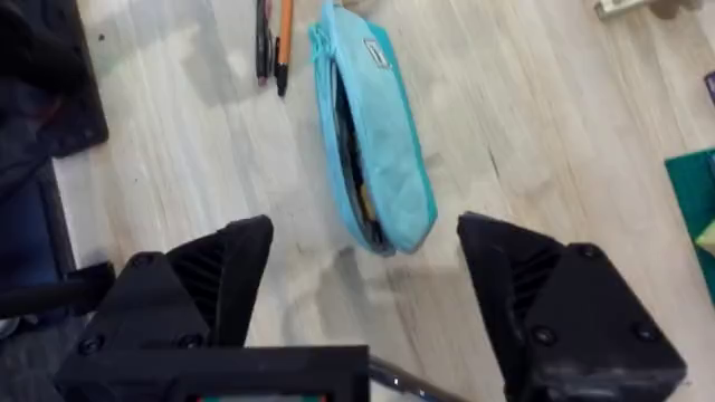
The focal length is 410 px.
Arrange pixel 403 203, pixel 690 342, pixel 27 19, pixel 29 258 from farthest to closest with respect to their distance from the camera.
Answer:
pixel 27 19
pixel 29 258
pixel 690 342
pixel 403 203

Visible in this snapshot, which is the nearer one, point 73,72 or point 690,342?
point 690,342

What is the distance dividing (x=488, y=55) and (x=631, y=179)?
181 millimetres

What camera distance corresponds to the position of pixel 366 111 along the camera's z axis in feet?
1.060

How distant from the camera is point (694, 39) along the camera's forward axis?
1.282 ft

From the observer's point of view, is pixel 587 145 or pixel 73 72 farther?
pixel 73 72

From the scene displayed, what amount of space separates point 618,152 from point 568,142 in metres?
0.047

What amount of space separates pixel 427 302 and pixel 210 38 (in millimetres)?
361

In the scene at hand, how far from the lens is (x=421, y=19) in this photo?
42.2cm

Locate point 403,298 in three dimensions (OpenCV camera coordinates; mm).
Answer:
(40, 101, 396)

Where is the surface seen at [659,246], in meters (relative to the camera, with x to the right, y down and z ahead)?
(0.274, 0.047, 0.376)

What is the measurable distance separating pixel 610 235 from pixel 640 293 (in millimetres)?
58

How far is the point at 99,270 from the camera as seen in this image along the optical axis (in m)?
0.423

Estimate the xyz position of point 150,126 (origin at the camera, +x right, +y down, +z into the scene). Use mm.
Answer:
(-230, -74, 443)

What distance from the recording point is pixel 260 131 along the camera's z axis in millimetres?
429

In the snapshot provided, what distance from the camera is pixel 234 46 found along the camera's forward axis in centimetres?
44.2

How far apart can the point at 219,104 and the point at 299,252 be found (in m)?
0.181

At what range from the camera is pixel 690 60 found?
389 mm

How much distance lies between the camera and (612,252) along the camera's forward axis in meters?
0.380

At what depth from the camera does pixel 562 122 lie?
1.300 feet

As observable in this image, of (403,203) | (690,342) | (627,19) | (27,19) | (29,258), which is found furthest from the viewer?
(27,19)

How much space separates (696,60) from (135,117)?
0.570 meters

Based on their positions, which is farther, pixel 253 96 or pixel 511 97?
pixel 253 96
